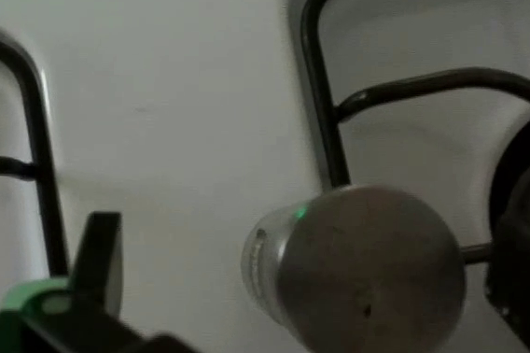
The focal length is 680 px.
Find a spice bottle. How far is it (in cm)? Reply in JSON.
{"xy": [369, 279], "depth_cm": 15.5}
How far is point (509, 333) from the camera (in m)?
0.266
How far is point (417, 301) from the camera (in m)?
0.154
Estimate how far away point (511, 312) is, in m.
0.150
